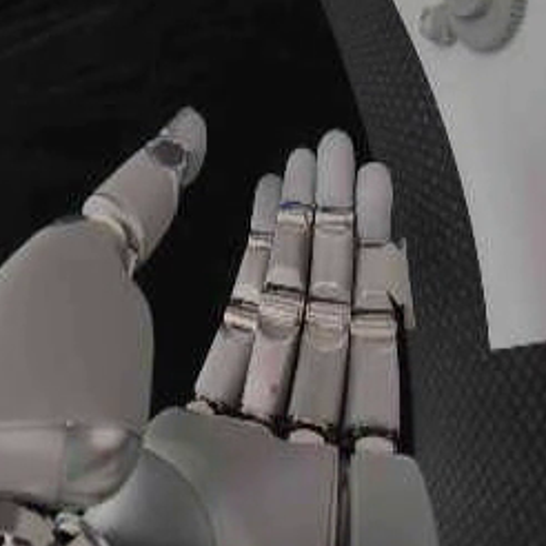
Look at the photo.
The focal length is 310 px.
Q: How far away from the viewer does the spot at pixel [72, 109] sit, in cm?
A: 65.3cm.
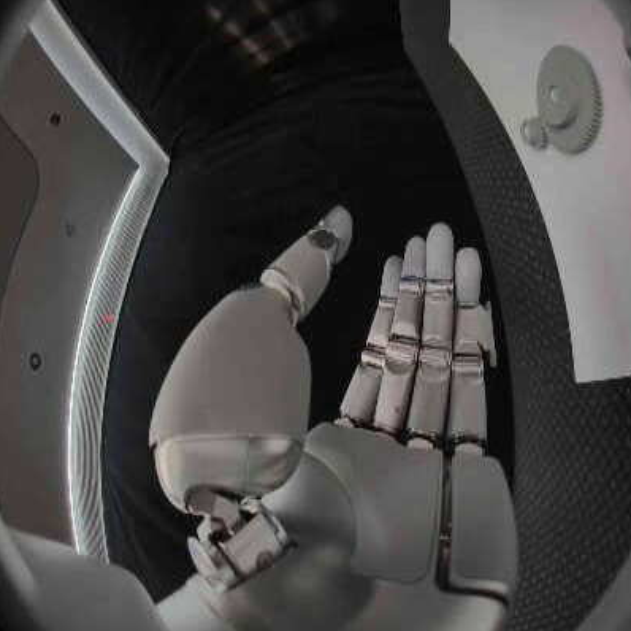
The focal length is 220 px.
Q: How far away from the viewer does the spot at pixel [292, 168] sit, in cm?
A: 78.2cm.
